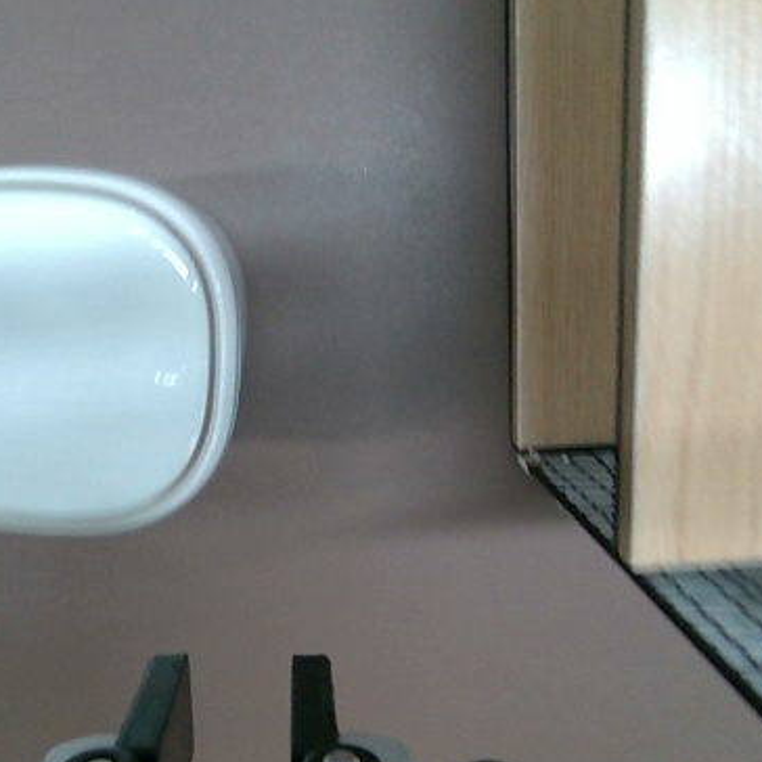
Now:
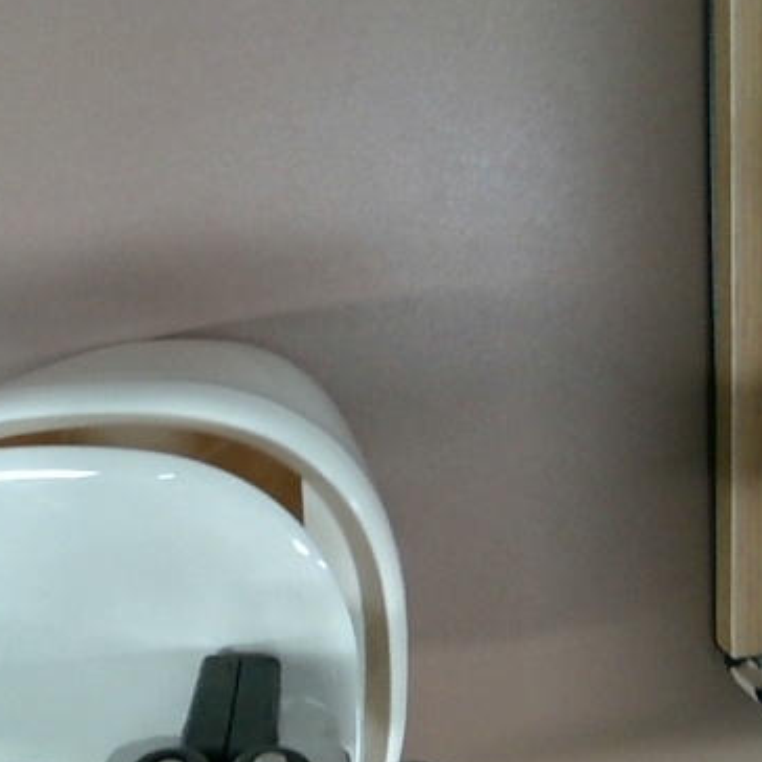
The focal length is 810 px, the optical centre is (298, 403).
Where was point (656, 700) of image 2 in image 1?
[469, 488]
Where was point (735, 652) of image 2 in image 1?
[521, 443]
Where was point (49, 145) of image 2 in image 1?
[21, 38]
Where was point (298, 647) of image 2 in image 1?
[159, 333]
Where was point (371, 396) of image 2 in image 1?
[257, 240]
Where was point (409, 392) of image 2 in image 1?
[285, 238]
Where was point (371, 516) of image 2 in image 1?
[210, 255]
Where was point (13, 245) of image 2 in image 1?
out of view
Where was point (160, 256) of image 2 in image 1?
[102, 126]
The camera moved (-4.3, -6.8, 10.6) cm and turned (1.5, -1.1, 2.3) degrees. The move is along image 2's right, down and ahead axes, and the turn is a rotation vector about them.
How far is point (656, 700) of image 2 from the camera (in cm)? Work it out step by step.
Match in image 1: (469, 488)
Lens distortion: small
Corrected for the turn = (469, 488) rotated by (-1.5, 1.1, -2.3) degrees = (490, 503)
Disparity in y = 503 - 700 = -197 px
Pixels from centre = 503 - 403 = 100 px
Depth = (focal length * move down - pixels from centre * move ahead) / disparity = (810 * (-6.8) - 100 * 10.6) / (-197) = (-5508 - 1060) / (-197) = -6568 / (-197) = 33.3 cm
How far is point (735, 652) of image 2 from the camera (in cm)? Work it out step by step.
Match in image 1: (521, 443)
Lens distortion: small
Corrected for the turn = (521, 443) rotated by (-1.5, 1.1, -2.3) degrees = (540, 455)
Disparity in y = 455 - 652 = -197 px
Pixels from centre = 455 - 403 = 52 px
Depth = (focal length * move down - pixels from centre * move ahead) / disparity = (810 * (-6.8) - 52 * 10.6) / (-197) = (-5508 - 551.2) / (-197) = -6059.2 / (-197) = 30.8 cm
